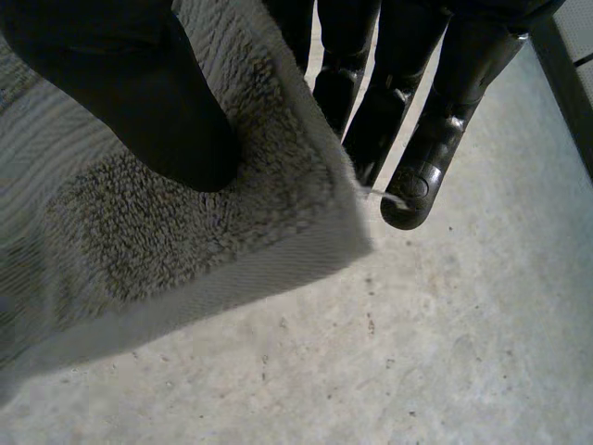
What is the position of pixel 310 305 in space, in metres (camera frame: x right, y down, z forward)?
(0.029, 0.142, 0.606)

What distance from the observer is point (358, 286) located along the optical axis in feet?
2.151

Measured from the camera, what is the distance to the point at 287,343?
1.882 ft

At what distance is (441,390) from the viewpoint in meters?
0.698

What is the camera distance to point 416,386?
0.672 metres

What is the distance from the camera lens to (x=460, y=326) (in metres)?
0.755

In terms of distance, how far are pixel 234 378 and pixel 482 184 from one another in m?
0.721

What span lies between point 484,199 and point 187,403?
0.774 m

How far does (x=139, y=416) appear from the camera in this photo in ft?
1.520

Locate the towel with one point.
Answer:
(185, 223)

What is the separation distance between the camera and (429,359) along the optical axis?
69.9 cm

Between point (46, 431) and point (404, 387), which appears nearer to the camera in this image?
point (46, 431)

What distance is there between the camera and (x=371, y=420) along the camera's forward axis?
61.4 centimetres

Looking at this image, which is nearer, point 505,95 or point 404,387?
point 404,387

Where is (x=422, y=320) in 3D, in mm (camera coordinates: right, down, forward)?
(253, 197, 711)

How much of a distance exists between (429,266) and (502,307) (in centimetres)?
24.1

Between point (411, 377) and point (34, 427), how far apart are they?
57.8 centimetres

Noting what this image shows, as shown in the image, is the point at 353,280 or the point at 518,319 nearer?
the point at 353,280
